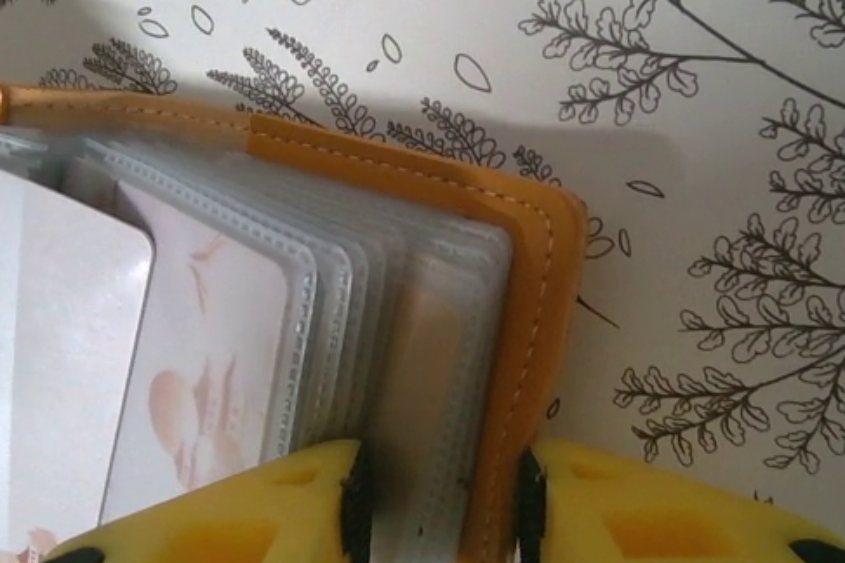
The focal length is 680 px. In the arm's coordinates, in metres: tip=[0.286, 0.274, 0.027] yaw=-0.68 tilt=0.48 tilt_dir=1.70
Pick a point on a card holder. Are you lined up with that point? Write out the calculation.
Card holder: at (541, 218)
Going straight down, the gripper lands at: (441, 468)
Gap right in the image ≈ 0.012 m
Gap up in the image ≈ 0.034 m
Image right, in the arm's axes = (cos(yaw), sin(yaw)) = (cos(-0.68), sin(-0.68)) = (0.778, -0.629)
Image up, in the arm's axes = (-sin(yaw), cos(yaw)) = (0.629, 0.778)
Move = gap right × image right + gap up × image up = 0.012 × (0.778, -0.629) + 0.034 × (0.629, 0.778) = (0.031, 0.019) m
Goal = tip + move = (0.286, 0.274) + (0.031, 0.019) = (0.317, 0.293) m
Distance to move = √(0.031² + 0.019²) = 0.036 m
Lined up (within 0.02 m)? 0.036 ≥ 0.02, so no
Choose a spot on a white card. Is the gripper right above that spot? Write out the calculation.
White card: at (206, 358)
Going straight down, the gripper lands at: (441, 468)
Gap right in the image ≈ -0.030 m
Gap up in the image ≈ 0.016 m
Image right, in the arm's axes = (cos(yaw), sin(yaw)) = (cos(-0.68), sin(-0.68)) = (0.778, -0.629)
Image up, in the arm's axes = (-sin(yaw), cos(yaw)) = (0.629, 0.778)
Move = gap right × image right + gap up × image up = -0.030 × (0.778, -0.629) + 0.016 × (0.629, 0.778) = (-0.013, 0.031) m
Goal = tip + move = (0.286, 0.274) + (-0.013, 0.031) = (0.273, 0.305) m
Distance to move = √((-0.013)² + 0.031²) = 0.034 m
Lined up (within 0.02 m)? 0.034 ≥ 0.02, so no
